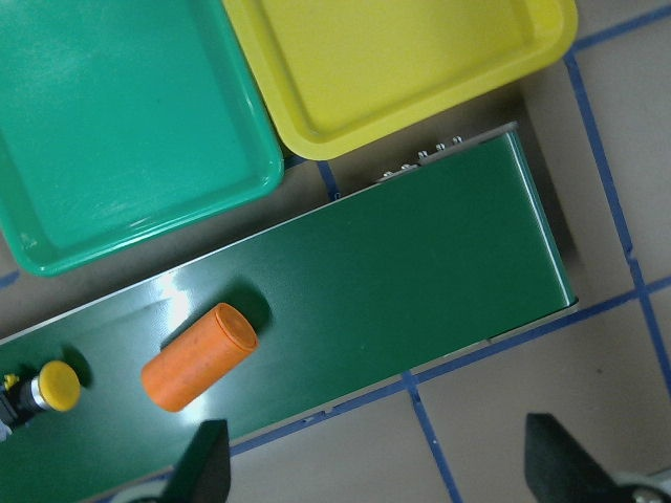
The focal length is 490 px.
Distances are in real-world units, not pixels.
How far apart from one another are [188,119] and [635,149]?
402 mm

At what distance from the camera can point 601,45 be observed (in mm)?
426

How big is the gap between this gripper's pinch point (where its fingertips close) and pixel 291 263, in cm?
23.4

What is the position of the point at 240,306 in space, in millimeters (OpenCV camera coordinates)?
(-78, 44, 390)

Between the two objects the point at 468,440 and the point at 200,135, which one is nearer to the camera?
the point at 200,135

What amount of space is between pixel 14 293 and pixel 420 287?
0.375m

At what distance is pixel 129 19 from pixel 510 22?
1.076ft

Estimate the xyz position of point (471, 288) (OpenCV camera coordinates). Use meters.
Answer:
(0.106, 0.029, 0.387)

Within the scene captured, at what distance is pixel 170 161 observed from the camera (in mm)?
436

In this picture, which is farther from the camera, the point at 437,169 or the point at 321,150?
the point at 321,150

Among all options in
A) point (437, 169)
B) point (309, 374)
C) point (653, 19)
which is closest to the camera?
point (437, 169)

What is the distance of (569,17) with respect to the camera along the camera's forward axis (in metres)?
0.396

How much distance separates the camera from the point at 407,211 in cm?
37.8

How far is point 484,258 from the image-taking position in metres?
0.384

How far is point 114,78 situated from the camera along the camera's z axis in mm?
425

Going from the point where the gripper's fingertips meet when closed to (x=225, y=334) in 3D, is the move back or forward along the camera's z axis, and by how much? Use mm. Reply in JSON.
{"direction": "forward", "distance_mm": 208}

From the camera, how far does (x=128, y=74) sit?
0.425 meters

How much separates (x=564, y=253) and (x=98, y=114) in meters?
0.440

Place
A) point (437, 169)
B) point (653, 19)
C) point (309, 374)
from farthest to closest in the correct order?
point (653, 19) → point (309, 374) → point (437, 169)

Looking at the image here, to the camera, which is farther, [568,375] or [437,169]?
[568,375]

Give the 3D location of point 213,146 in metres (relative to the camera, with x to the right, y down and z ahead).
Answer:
(-0.110, -0.094, 0.434)

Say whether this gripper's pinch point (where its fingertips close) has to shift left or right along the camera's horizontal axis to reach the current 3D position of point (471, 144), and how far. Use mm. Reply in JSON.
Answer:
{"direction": "right", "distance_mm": 90}

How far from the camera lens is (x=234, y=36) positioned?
398 mm

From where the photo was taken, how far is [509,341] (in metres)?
0.463

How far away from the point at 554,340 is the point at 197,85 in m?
0.403

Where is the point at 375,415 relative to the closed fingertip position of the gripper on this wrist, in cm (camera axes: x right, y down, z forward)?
(2.5, 10.2, 31.4)

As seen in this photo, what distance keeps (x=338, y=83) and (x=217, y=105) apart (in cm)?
10.8
